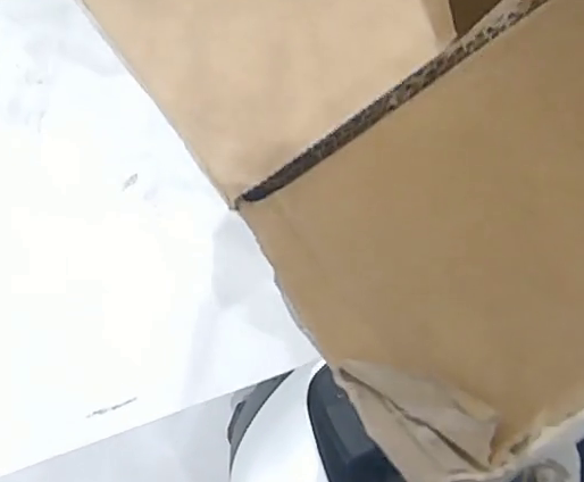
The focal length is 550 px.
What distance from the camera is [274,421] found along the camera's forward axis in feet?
2.186

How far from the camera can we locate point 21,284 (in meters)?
0.328

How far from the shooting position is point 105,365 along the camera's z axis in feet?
1.107

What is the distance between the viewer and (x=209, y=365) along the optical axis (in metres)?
0.344

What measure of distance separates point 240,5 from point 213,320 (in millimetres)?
211

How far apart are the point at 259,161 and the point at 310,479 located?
55.0cm

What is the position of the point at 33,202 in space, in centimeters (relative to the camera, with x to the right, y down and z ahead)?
(-16.4, -2.5, 32.5)

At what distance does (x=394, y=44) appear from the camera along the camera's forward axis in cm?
18.4

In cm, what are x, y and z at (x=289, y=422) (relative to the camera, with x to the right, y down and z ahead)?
(-0.3, 21.4, 64.8)

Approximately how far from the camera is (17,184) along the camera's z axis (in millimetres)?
323

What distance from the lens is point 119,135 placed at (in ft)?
1.075

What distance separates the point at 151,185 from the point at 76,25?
111 mm

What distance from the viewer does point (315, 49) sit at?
180mm

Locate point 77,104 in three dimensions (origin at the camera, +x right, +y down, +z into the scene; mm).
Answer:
(-133, -86, 323)

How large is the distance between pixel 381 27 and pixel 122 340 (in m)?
0.246

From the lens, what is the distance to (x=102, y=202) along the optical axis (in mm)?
330
